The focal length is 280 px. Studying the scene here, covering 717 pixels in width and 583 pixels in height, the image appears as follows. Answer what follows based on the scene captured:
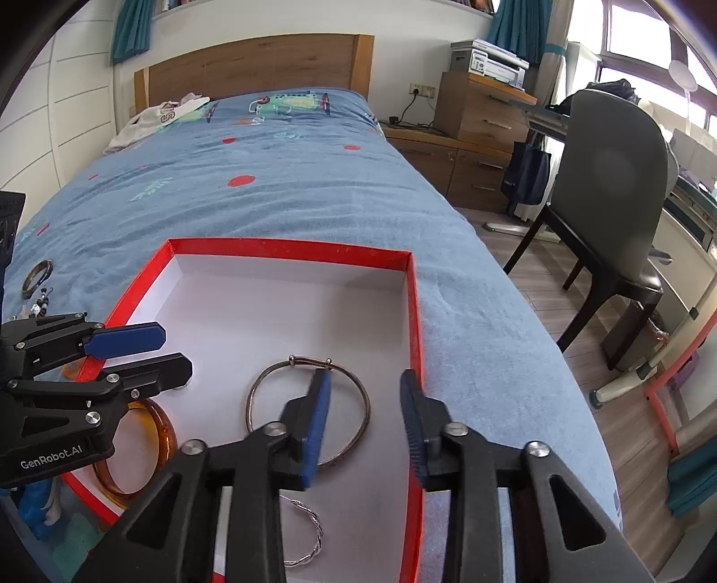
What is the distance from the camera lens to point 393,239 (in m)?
0.274

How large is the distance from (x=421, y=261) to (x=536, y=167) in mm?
1406

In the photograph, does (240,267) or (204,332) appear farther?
(240,267)

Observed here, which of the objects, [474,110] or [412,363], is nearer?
[412,363]

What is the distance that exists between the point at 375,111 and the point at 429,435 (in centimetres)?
185.4

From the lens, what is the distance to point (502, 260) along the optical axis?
1.219m

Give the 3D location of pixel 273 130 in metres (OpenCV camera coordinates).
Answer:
(-0.275, -0.524, 0.673)

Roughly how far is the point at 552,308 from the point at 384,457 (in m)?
1.195

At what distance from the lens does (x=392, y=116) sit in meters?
1.467

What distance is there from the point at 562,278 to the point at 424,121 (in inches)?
51.22

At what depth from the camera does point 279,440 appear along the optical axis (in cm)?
7.1

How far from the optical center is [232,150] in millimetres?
518

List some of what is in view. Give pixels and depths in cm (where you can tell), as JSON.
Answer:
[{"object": "grey chair", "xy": [615, 180]}, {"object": "amber bangle", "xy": [161, 430]}, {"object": "box", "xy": [292, 246], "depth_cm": 19.0}, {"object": "thin metal bangle", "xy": [255, 395]}, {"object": "dark bangle", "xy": [37, 276]}, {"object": "twisted bracelet", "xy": [309, 529]}]

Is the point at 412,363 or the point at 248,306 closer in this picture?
the point at 412,363

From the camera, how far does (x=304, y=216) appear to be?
0.286m

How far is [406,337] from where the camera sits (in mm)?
176

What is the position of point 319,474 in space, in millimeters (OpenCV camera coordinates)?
(-23, 86, 121)

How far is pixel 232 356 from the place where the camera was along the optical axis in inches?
6.46
